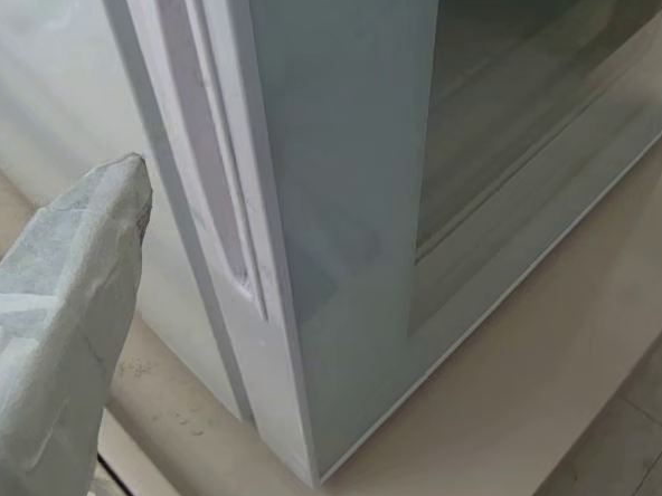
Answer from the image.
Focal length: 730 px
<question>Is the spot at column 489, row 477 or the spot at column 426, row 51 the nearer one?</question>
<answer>The spot at column 426, row 51.</answer>
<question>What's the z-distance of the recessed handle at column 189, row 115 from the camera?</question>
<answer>About 171 mm.</answer>
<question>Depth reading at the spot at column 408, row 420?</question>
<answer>About 394 mm.</answer>
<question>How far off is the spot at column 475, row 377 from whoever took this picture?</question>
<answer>About 406 mm.</answer>
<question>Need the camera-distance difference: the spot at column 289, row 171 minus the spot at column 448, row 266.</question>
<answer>About -139 mm.</answer>
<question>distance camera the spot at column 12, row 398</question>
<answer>About 92 mm.</answer>
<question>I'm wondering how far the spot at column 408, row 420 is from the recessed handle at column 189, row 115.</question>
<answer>About 265 mm.</answer>
